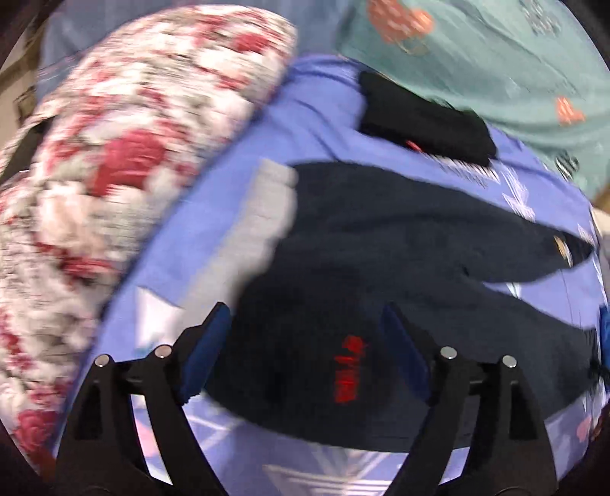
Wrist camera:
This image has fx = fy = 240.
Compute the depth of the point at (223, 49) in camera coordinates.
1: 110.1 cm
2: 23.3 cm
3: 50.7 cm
2
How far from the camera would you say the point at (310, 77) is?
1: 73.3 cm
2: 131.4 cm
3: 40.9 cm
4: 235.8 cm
3
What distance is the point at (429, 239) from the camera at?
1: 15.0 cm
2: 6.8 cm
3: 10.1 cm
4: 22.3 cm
4
